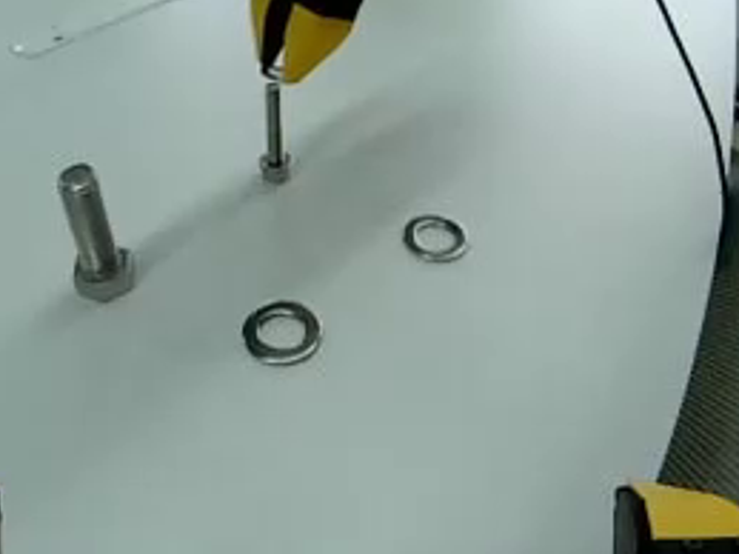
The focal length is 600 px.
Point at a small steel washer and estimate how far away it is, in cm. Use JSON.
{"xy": [278, 355], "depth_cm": 26.1}
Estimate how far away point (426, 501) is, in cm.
20.8
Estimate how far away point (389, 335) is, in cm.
27.0
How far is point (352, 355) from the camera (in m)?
0.262
